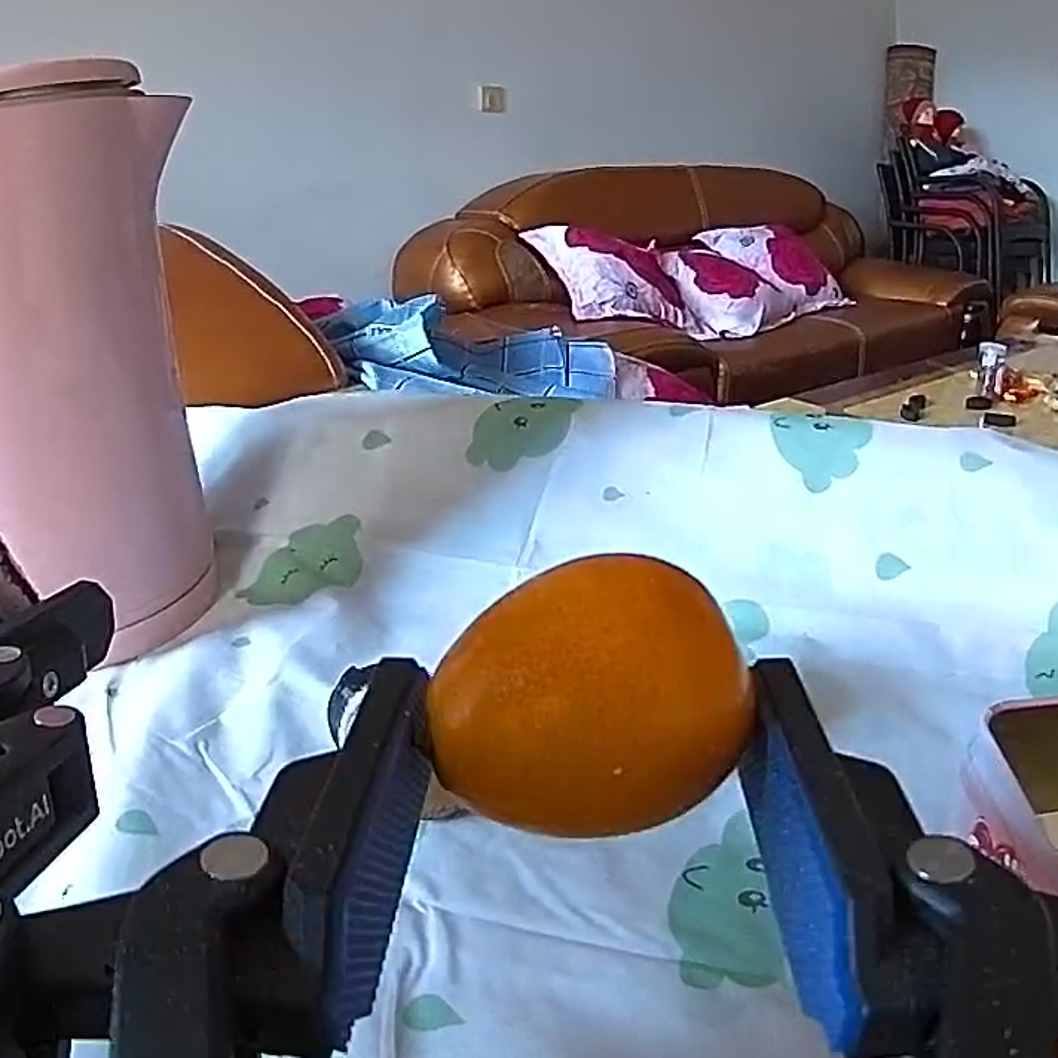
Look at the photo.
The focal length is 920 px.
<question>From the camera's view, is it untrue that the pink kettle is not to the left of the orange fruit seen at 587,708?</question>
<answer>yes</answer>
<question>Counting objects from the left edge of the photo, would the pink kettle be counted before the orange fruit seen at 587,708?</question>
<answer>yes</answer>
<question>Under the convention that brightness falls off with distance from the lens in a depth image, which object shows up more brightly, the orange fruit seen at 587,708 or the pink kettle?</question>
<answer>the orange fruit</answer>
